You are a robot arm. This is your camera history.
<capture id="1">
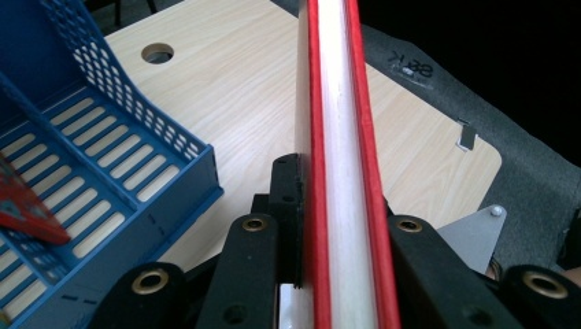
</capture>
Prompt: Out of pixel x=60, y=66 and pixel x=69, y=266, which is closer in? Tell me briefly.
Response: It looks like pixel x=69, y=266 is nearer.

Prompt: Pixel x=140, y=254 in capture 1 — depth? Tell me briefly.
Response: The camera is 29.3 cm from pixel x=140, y=254 in capture 1.

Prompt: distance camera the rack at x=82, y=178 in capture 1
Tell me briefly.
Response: 35.1 cm, roughly.

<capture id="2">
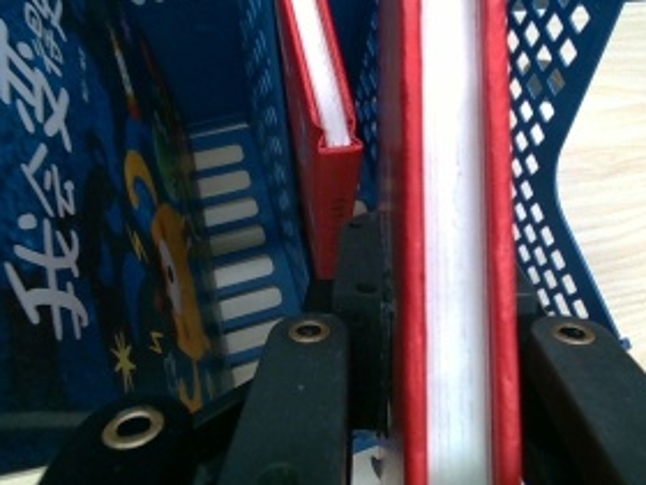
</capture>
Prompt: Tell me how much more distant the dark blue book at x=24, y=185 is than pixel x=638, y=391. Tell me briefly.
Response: Roughly 6.3 cm farther from the camera.

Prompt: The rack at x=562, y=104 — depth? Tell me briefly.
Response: Somewhere near 27.6 cm.

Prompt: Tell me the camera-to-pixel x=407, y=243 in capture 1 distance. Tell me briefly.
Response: 7.0 cm, roughly.

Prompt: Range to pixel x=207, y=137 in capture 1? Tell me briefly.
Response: Estimated at 40.5 cm.

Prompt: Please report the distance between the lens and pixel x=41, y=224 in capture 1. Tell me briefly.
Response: About 27.7 cm.

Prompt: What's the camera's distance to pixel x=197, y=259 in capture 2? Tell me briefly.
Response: 31.2 cm or so.

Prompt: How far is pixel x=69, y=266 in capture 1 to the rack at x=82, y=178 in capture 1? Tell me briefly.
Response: Around 10.2 cm, point to point.

